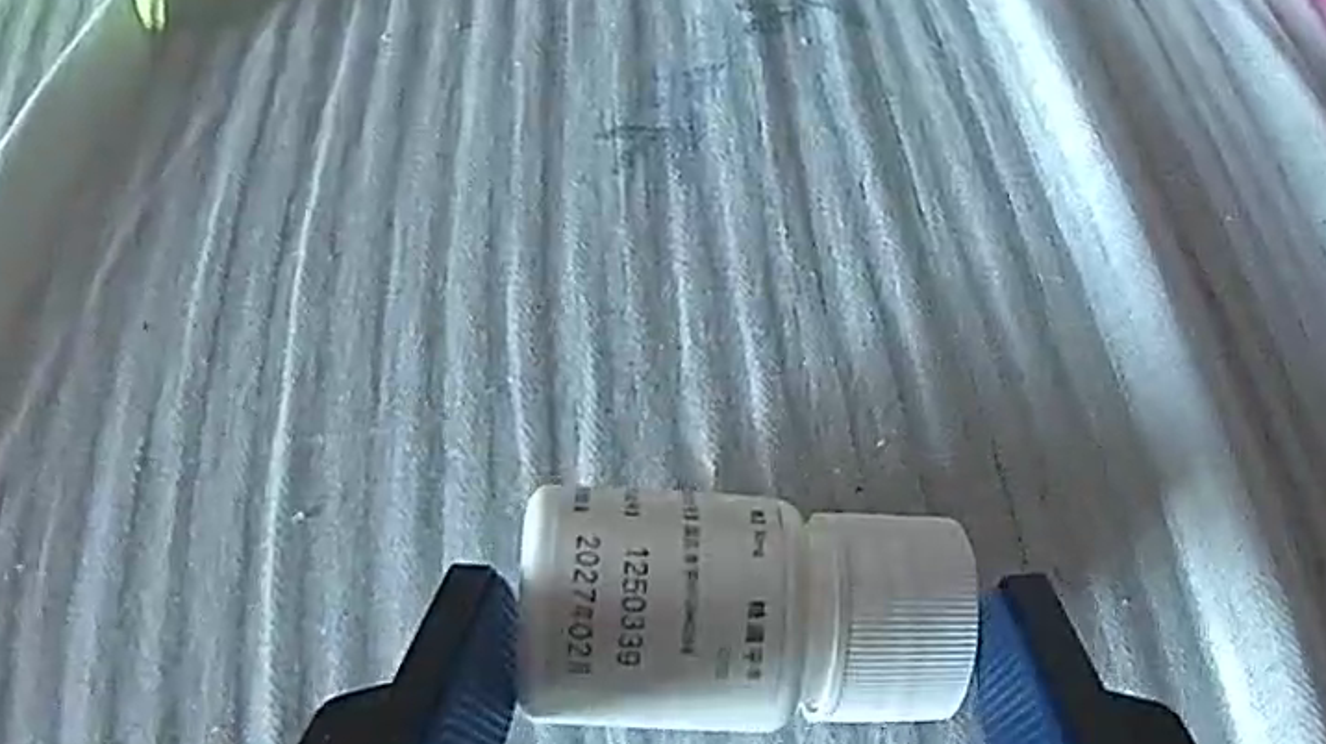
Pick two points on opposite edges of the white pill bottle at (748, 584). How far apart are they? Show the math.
Real size ≈ 2.5 cm
Edge pixels: (744, 732), (752, 495)
Apparent size = sqrt((752 - 744)^2 + (732 - 495)^2) = 237 px
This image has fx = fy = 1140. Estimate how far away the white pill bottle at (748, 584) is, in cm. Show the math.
Distance = focal length * real size / apparent size = 1140 * 2.5 / 237 = 12.0 cm
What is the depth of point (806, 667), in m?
0.11
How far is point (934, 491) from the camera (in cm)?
15.6
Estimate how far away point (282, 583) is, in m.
0.14
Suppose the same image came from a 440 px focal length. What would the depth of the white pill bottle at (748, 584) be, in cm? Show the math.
Distance = focal length * real size / apparent size = 440 * 2.5 / 237 = 4.6 cm
